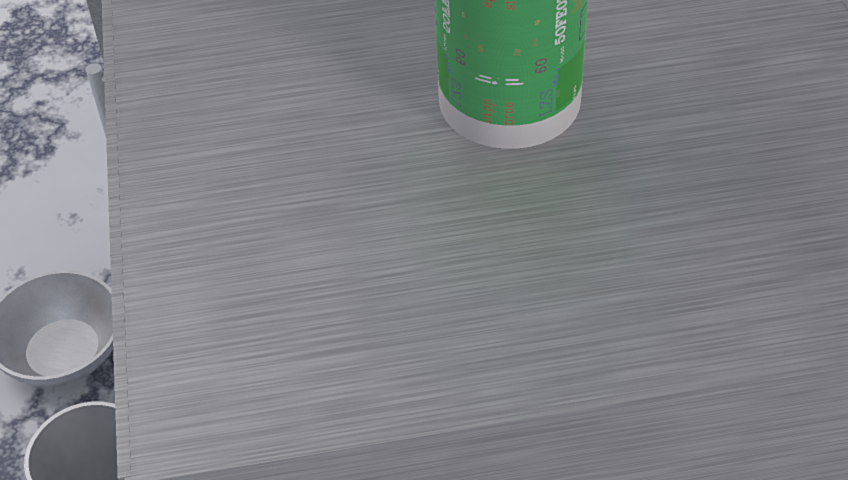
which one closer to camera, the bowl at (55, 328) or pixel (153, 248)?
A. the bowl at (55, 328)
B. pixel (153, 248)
B
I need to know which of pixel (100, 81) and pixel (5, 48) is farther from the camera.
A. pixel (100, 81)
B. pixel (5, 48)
B
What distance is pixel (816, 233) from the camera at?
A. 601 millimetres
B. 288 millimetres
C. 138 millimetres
A
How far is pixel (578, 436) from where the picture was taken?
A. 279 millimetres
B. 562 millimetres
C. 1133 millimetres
B
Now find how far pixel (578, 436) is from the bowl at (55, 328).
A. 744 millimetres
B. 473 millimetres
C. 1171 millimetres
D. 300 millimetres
A
